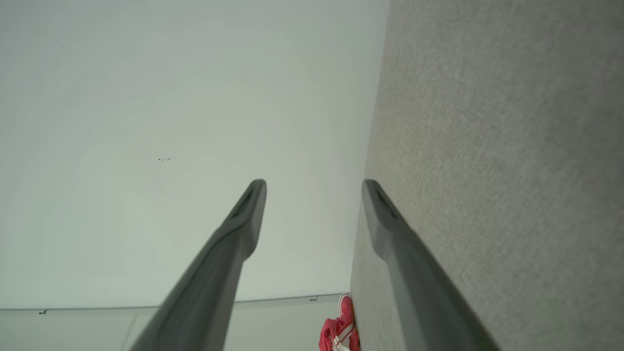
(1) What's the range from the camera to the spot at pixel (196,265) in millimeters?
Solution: 68 millimeters
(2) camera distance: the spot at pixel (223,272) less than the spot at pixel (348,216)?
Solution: yes
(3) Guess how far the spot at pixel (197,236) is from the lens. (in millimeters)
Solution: 769 millimeters
